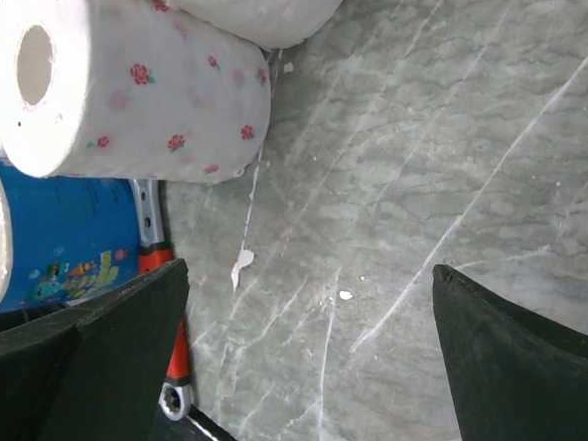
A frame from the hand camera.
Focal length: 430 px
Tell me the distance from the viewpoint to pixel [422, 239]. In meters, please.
about 0.219 meters
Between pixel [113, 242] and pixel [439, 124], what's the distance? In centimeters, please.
about 25.4 centimeters
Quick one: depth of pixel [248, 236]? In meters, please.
about 0.294 meters
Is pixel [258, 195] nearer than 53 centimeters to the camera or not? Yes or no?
yes
